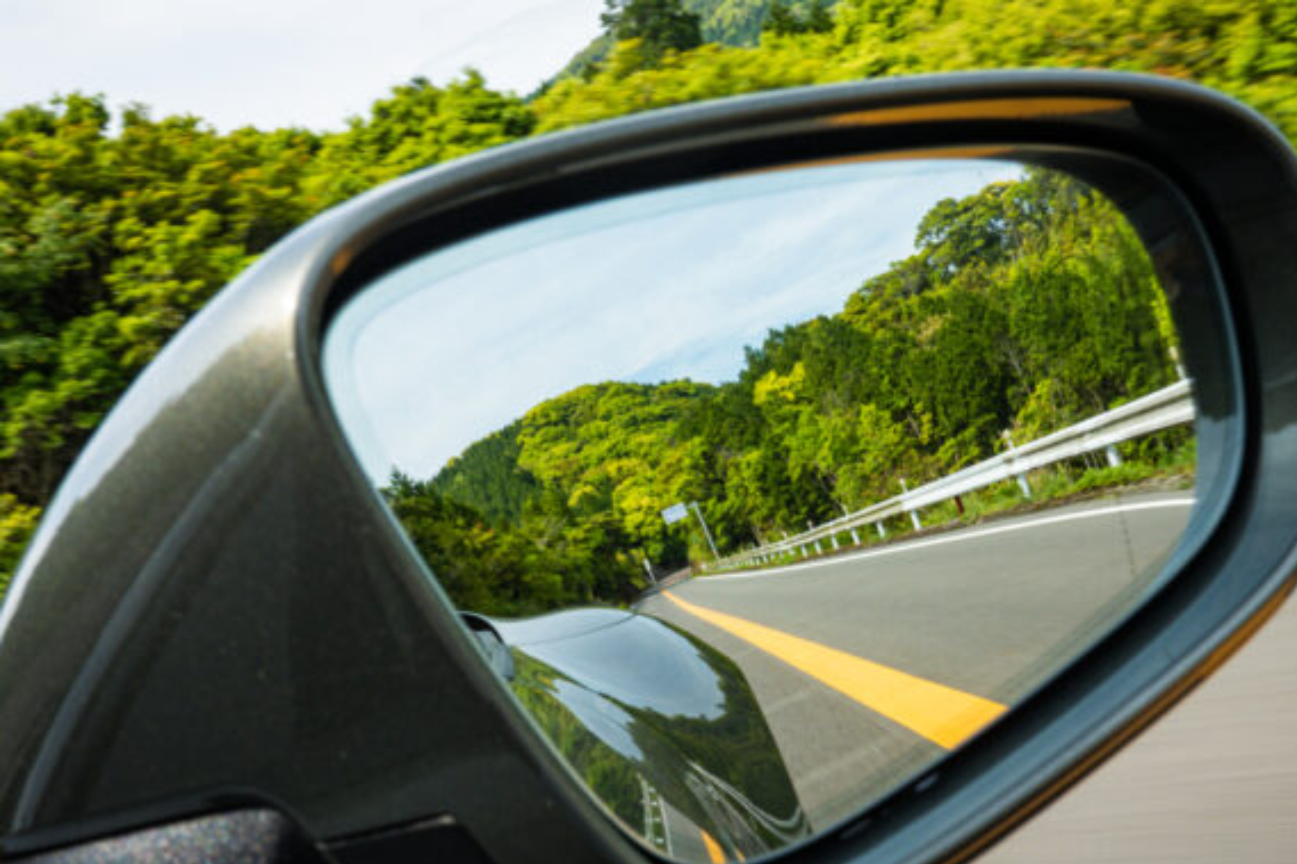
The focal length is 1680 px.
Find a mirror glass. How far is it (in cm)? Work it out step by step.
Location: (776, 473)
Edge pixels: (400, 520), (1186, 418)
Size in the image = sqrt((1186 - 400)^2 + (520 - 418)^2) = 793 px
Real size: about 16.5 cm
Depth = focal length * real size / size in the image = 1680 * 16.5 / 793 = 35.0 cm
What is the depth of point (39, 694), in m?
0.27
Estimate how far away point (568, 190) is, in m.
0.32
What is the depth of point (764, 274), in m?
0.35
